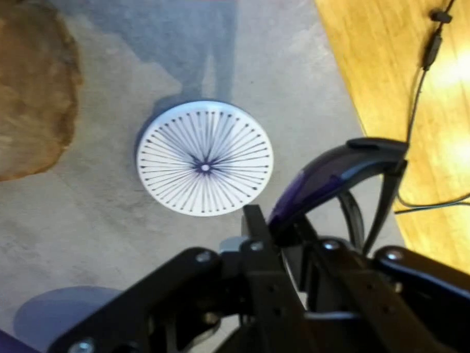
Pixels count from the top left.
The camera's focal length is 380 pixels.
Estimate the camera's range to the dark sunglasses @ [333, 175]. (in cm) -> Around 13.1 cm
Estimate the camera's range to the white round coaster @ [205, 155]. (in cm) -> Around 28.1 cm
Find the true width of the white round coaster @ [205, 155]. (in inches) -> Around 4.0 in
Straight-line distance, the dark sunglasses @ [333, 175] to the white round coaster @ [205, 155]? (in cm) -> Around 15.8 cm
